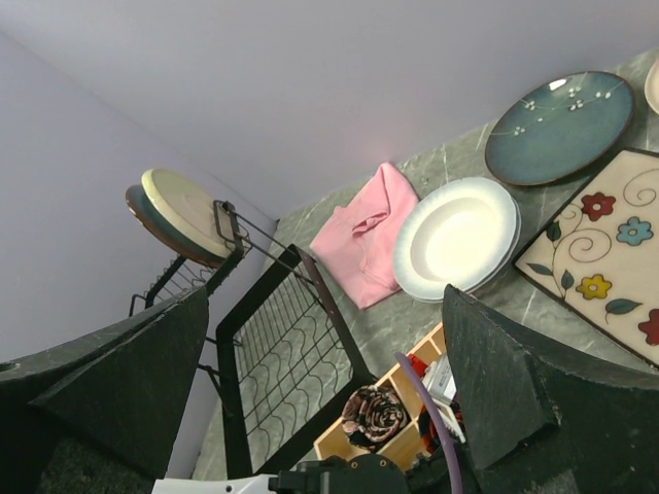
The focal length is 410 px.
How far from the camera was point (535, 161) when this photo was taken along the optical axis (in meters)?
0.617

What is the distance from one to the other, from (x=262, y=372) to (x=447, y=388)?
53.1 centimetres

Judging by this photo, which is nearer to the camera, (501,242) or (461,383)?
(461,383)

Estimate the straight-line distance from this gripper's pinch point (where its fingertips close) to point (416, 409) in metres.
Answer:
0.415

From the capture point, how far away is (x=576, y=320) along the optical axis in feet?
1.529

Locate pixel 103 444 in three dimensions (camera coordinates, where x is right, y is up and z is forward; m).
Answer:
(-0.049, -0.041, 0.083)

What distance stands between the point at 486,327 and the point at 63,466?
94 mm

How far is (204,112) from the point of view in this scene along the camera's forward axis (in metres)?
0.910

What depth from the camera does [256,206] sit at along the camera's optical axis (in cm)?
118.1

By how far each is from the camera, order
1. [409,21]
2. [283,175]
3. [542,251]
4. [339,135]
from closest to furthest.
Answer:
1. [542,251]
2. [409,21]
3. [339,135]
4. [283,175]

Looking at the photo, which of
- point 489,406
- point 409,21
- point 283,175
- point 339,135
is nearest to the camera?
point 489,406

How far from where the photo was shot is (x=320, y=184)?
3.376 ft

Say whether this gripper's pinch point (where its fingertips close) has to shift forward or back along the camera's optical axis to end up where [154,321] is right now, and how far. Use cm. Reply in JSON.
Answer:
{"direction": "back", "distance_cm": 4.3}

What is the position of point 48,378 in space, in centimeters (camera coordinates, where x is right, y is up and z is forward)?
(-4.9, -2.3, 6.9)

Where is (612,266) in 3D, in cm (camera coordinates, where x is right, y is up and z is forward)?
(31.6, -2.4, 46.0)

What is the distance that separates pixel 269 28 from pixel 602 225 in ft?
1.994

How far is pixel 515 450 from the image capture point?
85 mm

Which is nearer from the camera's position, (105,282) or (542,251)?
(542,251)

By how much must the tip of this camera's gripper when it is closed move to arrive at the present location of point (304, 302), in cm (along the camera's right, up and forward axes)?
(-6.3, -9.9, 68.9)

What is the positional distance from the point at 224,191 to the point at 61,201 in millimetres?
394

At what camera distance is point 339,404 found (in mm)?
573

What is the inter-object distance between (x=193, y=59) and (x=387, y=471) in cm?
80.2

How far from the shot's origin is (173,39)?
766 millimetres

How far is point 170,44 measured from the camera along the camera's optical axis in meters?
0.778

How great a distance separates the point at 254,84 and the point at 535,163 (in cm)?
54.7

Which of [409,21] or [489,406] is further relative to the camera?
[409,21]

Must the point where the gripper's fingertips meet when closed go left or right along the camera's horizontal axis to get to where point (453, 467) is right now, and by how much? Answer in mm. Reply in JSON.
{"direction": "right", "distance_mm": 101}
